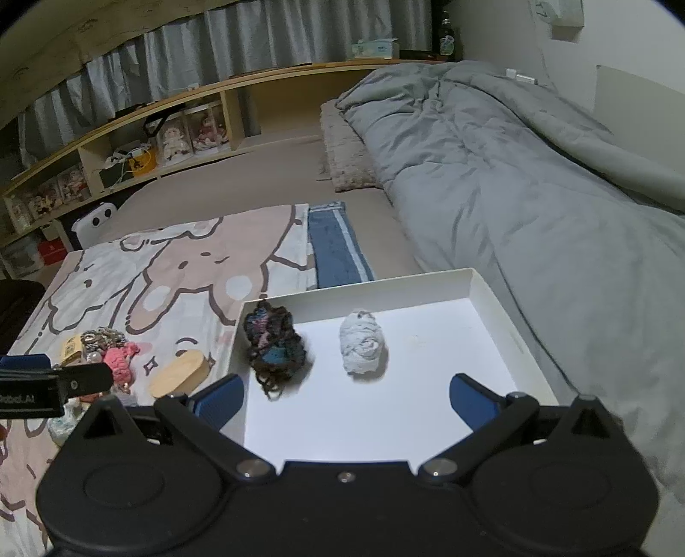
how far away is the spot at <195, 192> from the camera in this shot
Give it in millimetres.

~880 mm

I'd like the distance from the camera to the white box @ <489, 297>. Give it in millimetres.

~373 mm

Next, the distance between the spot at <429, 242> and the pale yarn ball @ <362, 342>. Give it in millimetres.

~241 mm

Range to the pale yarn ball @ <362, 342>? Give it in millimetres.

~340 mm

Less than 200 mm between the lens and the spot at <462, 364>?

no

